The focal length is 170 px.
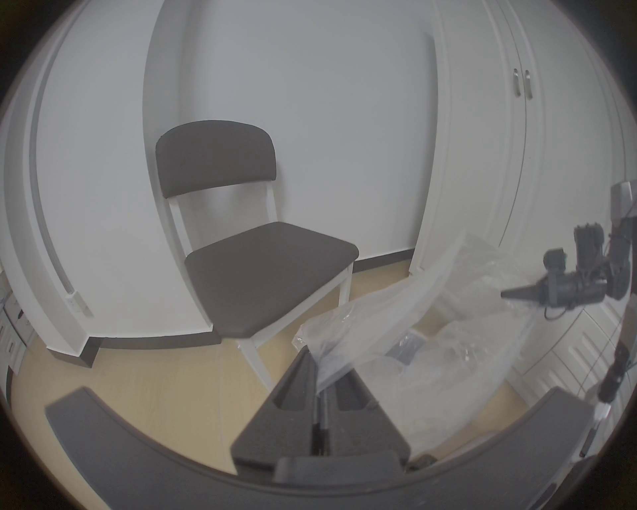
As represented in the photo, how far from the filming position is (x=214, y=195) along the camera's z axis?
2.034 feet

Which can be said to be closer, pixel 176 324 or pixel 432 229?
pixel 176 324

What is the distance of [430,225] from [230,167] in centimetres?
87.7

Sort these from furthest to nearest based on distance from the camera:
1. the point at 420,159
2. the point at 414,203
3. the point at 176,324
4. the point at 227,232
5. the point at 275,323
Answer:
the point at 414,203
the point at 420,159
the point at 227,232
the point at 176,324
the point at 275,323

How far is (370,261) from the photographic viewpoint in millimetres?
1088

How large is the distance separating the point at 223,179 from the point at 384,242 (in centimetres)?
94.0

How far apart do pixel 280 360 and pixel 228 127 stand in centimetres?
82.4

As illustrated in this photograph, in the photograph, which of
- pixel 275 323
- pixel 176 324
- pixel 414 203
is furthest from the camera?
pixel 414 203

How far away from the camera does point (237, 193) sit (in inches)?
25.63

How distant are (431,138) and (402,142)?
256 millimetres

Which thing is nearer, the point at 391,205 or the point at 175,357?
the point at 175,357

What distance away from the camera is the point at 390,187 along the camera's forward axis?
0.878 m

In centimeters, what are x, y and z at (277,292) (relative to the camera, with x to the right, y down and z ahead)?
(-7.3, 6.6, 30.2)

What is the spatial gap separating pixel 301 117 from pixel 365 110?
0.317m

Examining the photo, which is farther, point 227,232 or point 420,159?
point 420,159

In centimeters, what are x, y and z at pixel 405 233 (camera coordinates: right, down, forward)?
(60.3, -14.6, 108.7)

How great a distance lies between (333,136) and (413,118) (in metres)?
0.515

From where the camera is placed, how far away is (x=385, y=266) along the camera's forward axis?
115.0cm

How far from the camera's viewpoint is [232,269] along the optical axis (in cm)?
36.2

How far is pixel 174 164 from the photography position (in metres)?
0.331

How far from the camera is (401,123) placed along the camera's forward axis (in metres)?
0.704

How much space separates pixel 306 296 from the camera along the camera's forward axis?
0.315 m

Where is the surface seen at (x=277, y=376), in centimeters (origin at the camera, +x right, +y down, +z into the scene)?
(-14.7, 43.8, 53.3)
